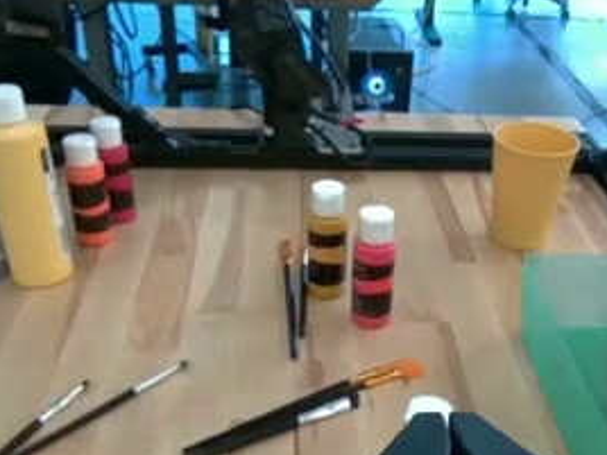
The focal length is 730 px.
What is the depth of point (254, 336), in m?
0.581
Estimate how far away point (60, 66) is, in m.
0.725
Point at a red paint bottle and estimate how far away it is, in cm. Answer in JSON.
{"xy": [372, 299], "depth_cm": 58.2}
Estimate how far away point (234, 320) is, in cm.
59.7
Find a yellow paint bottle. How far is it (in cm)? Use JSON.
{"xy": [14, 150], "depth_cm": 55.0}
